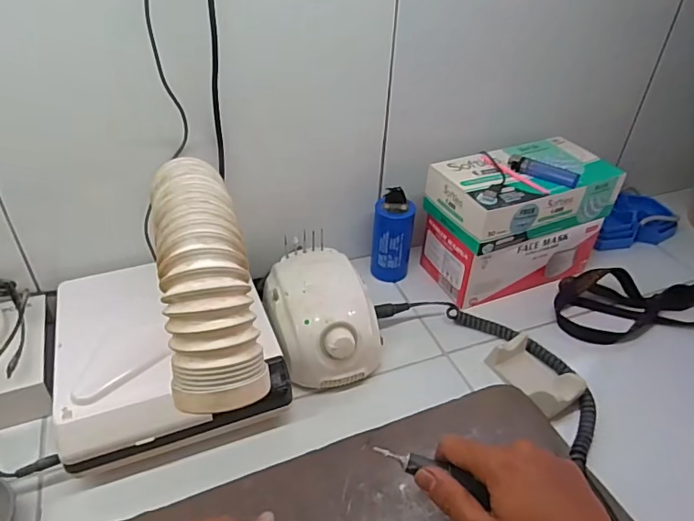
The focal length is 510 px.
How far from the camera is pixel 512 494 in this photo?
0.358 metres

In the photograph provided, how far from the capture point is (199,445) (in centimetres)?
45.9

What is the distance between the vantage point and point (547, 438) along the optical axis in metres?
0.482

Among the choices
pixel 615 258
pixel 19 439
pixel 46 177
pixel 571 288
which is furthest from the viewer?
pixel 615 258

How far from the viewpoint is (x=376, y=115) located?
1.953ft

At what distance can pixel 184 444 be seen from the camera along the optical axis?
45.0cm

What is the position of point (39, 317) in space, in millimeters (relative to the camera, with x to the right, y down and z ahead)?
(-316, 59, 527)

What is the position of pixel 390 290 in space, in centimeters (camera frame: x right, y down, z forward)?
(5.5, 3.8, 65.5)

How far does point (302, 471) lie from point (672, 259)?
603 millimetres

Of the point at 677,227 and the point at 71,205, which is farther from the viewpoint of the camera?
the point at 677,227

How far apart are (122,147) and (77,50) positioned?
9.5cm

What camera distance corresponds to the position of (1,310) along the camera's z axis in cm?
52.2

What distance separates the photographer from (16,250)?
534 millimetres

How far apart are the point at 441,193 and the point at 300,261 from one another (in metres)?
0.184

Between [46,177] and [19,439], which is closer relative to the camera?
[19,439]

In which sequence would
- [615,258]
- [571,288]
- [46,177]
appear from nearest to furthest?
[46,177], [571,288], [615,258]

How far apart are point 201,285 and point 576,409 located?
40.1cm

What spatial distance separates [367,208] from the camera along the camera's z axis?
650 millimetres

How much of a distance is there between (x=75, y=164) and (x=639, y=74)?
2.364ft

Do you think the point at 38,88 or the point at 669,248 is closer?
the point at 38,88

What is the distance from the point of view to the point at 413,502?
0.433 metres

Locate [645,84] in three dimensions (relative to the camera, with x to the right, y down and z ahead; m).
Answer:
(0.417, -0.245, 0.713)

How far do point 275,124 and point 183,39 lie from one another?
15.1cm
